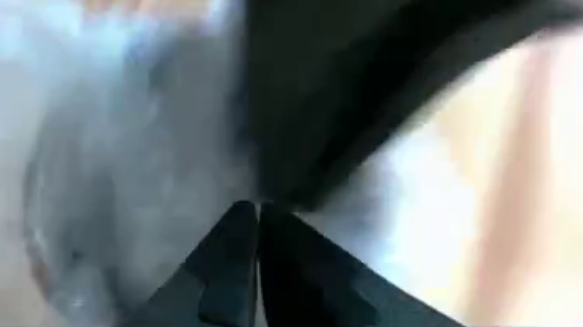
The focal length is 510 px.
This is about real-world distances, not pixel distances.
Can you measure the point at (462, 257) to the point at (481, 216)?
0.021 m
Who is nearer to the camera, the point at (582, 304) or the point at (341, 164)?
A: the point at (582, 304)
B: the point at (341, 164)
B: the point at (341, 164)
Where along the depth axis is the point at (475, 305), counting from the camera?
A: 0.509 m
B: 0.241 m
B: 0.241 m
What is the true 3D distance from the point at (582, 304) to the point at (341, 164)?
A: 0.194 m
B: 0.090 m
A: 0.194 m
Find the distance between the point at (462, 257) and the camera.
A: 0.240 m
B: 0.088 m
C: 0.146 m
A: 0.240 m
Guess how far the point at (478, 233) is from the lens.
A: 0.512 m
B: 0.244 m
B: 0.244 m
